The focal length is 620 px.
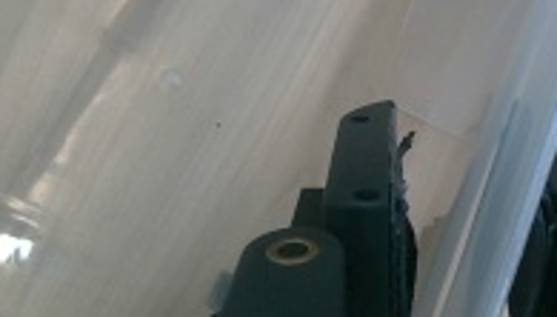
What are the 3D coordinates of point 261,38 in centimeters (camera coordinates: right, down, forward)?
(-0.4, -3.4, 18.0)

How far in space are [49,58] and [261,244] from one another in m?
0.12

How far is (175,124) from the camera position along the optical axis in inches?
6.89

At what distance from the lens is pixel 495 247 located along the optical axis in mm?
75

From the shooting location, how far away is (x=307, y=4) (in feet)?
0.60

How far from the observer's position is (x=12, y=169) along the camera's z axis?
173mm

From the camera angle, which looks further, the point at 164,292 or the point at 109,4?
the point at 109,4

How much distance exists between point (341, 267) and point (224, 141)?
4.13 inches

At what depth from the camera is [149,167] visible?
6.78 inches

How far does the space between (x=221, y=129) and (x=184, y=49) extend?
25 millimetres

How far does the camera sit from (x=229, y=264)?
0.17m

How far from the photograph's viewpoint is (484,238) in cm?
7.6

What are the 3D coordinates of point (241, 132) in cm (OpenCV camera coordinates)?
(-0.9, -0.7, 17.4)

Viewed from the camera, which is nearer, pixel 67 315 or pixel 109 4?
pixel 67 315

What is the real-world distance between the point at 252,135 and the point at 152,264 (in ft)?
0.14

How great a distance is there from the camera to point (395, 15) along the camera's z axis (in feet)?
0.59

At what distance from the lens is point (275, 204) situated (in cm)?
16.8

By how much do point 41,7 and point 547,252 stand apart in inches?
6.11

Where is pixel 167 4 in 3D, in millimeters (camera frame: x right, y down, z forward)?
(-30, -43, 184)

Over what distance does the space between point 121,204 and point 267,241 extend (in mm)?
99
